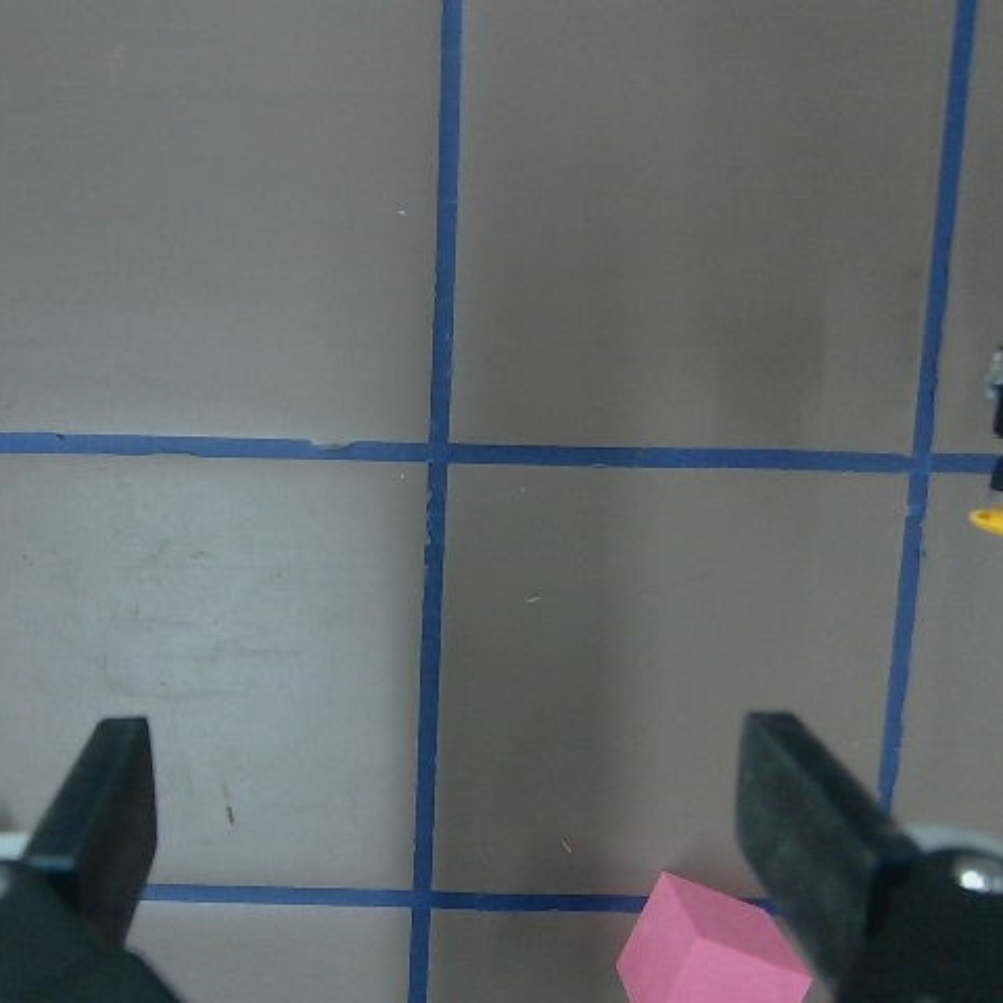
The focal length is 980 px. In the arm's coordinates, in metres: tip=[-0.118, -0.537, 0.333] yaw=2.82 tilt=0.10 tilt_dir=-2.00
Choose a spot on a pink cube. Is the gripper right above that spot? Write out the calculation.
Pink cube: at (703, 945)
Going straight down, the gripper lands at: (406, 504)
Gap right in the image ≈ 0.132 m
Gap up in the image ≈ -0.201 m
Image right, in the arm's axes = (cos(yaw), sin(yaw)) = (cos(2.82), sin(2.82)) = (-0.949, 0.316)
Image up, in the arm's axes = (-sin(yaw), cos(yaw)) = (-0.316, -0.949)
Move = gap right * image right + gap up * image up = 0.132 * (-0.949, 0.316) + (-0.201) * (-0.316, -0.949) = (-0.062, 0.232) m
Target = tip + move = (-0.118, -0.537) + (-0.062, 0.232) = (-0.180, -0.305) m
Length of the move = sqrt((-0.062)^2 + 0.232^2) = 0.240 m
Lined up (within 0.02 m)? 0.240 >= 0.02, so no
